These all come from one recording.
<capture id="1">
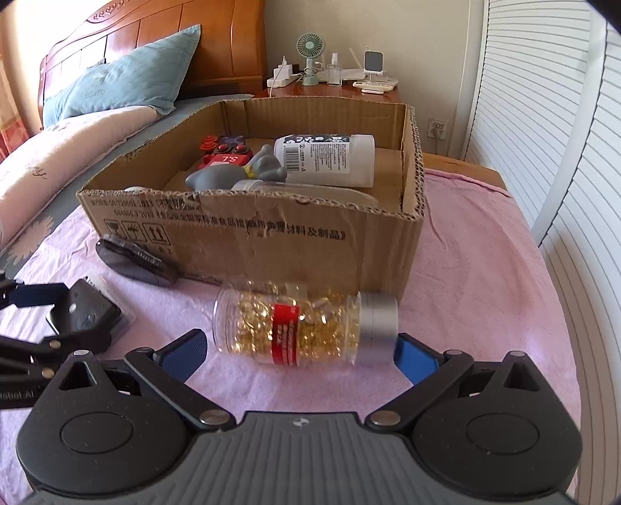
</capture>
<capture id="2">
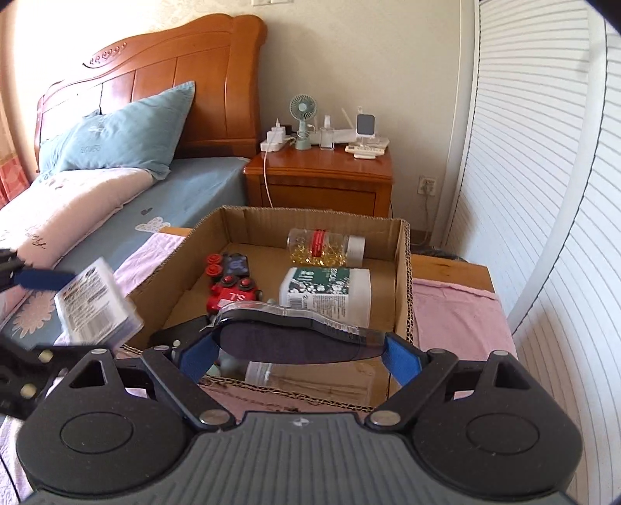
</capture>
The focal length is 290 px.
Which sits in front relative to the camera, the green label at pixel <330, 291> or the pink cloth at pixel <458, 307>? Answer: Of the green label at pixel <330, 291> and the pink cloth at pixel <458, 307>, the shallower in depth is the green label.
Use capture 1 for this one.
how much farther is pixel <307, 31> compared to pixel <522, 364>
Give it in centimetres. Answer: The distance from the camera to pixel <307, 31> exceeds that to pixel <522, 364> by 81.4 cm.
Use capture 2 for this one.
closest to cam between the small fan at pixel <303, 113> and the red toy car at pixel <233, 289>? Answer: Of the small fan at pixel <303, 113> and the red toy car at pixel <233, 289>, the one in front from the camera's view is the red toy car.
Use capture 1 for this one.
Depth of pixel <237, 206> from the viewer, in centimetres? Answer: In camera coordinates, pixel <237, 206> has a depth of 14.4 cm.
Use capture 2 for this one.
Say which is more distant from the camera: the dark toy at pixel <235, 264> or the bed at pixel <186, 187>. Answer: In terms of distance to the camera, between the dark toy at pixel <235, 264> and the bed at pixel <186, 187> the larger belongs to the bed.
